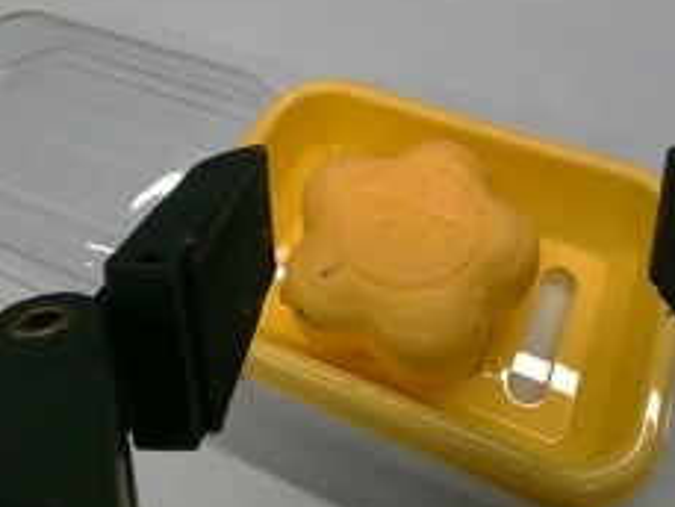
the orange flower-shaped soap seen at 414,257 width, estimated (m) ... 0.059
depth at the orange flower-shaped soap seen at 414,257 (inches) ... 5.9
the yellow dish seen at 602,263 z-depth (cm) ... 18.9
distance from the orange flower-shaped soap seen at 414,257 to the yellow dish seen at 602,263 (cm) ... 6.8
